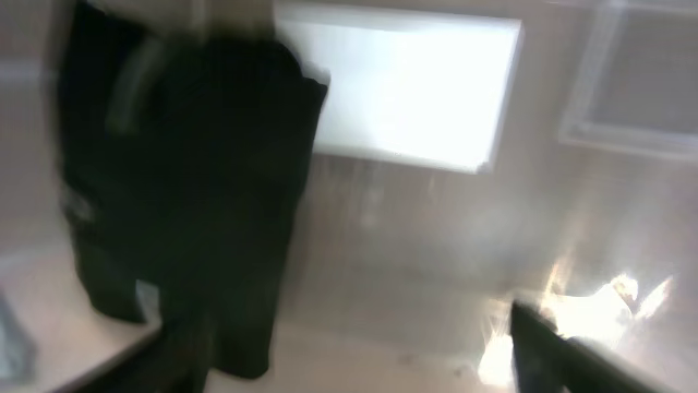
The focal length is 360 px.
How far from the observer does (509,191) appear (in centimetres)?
19.4

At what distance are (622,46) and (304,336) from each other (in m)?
0.245

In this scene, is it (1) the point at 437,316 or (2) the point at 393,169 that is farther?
(1) the point at 437,316

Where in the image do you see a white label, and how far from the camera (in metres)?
[398, 93], 0.183 metres

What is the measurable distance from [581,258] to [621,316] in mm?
49

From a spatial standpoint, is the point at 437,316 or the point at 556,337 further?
the point at 437,316

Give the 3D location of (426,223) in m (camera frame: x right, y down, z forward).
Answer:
(0.047, 0.016, 0.207)

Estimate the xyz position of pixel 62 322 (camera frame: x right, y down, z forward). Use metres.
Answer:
(-0.218, 0.098, 0.270)

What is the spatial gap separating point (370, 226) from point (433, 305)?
0.067 meters

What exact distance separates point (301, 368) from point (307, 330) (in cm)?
3.6

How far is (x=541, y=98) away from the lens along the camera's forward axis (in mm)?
176

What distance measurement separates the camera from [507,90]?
0.176 m

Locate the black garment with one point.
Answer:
(196, 197)

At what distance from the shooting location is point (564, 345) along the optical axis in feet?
0.224

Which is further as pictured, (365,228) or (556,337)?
(365,228)

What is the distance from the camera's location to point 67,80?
179mm

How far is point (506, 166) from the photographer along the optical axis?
0.621 feet

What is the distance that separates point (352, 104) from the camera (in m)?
0.189

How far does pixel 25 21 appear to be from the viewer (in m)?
0.202
